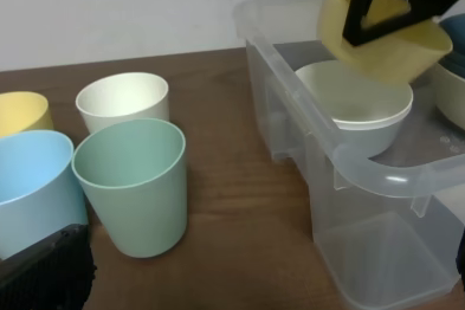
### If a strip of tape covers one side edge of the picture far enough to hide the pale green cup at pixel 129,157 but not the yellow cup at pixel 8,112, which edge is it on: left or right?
Right.

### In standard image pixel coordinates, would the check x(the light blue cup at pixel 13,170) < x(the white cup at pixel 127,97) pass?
Yes.

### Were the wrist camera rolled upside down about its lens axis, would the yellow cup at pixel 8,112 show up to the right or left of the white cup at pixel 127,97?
Right.

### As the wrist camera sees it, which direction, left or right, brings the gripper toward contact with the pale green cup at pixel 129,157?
Left.

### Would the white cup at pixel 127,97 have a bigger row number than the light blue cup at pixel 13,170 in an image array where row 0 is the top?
No.

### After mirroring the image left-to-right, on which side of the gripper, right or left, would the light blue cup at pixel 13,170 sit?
Right.

